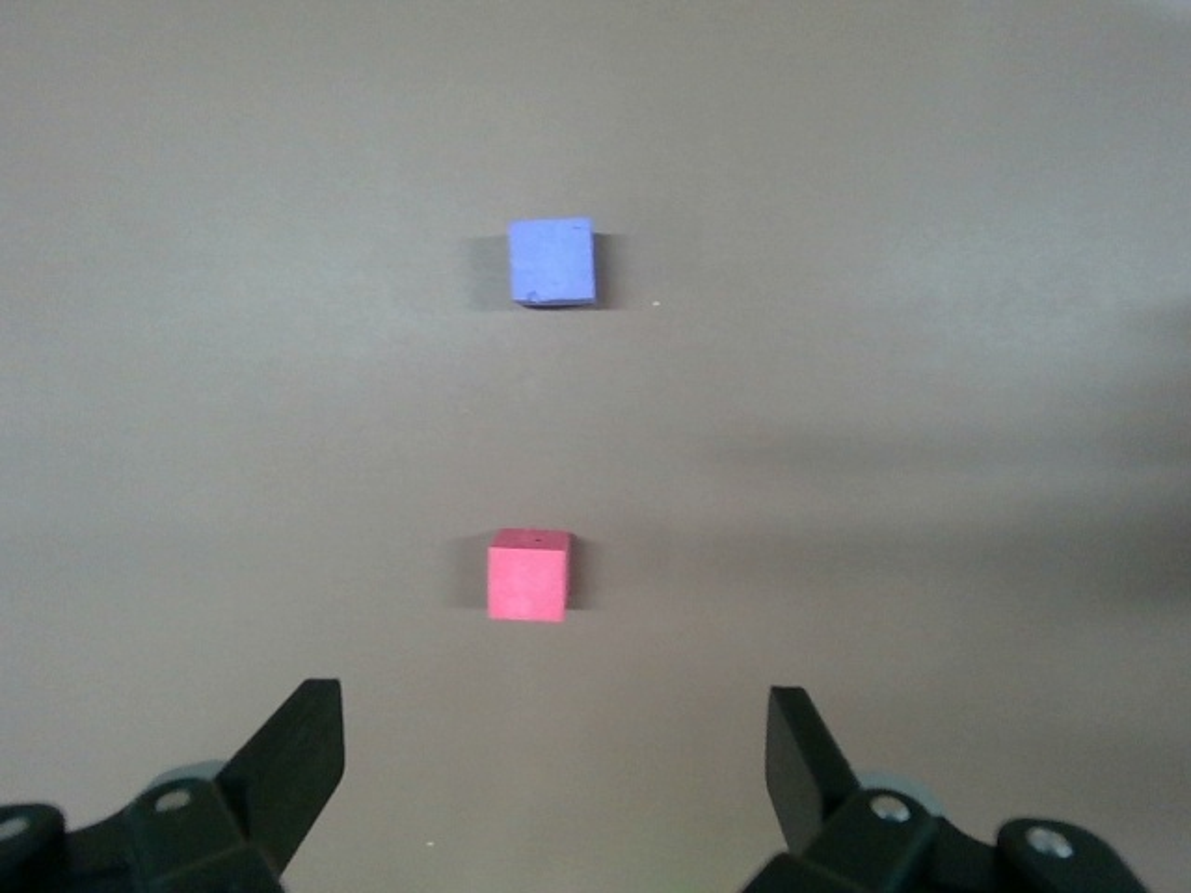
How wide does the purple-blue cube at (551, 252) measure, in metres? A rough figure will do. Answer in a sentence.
The real width of the purple-blue cube at (551, 252) is roughly 0.06 m.

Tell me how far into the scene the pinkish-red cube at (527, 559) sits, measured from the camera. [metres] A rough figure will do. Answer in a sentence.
In camera coordinates, the pinkish-red cube at (527, 559) has a depth of 0.57 m.

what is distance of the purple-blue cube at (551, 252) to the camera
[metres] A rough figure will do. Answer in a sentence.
In this image, the depth of the purple-blue cube at (551, 252) is roughly 0.54 m.

